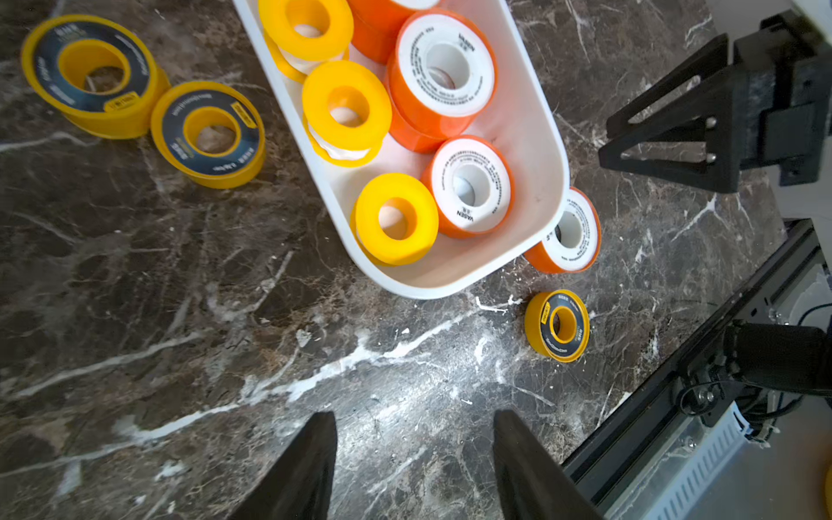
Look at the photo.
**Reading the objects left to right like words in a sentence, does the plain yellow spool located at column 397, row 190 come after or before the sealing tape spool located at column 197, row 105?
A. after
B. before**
A.

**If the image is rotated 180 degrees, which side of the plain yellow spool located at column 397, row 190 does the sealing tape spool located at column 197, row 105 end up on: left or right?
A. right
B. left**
A.

